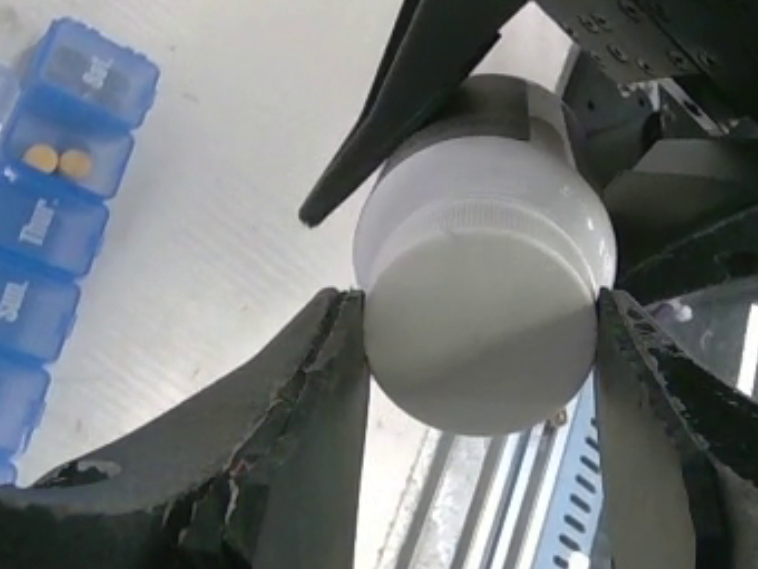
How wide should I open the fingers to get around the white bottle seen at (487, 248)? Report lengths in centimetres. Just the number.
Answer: 4.5
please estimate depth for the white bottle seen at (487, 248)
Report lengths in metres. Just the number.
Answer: 0.135
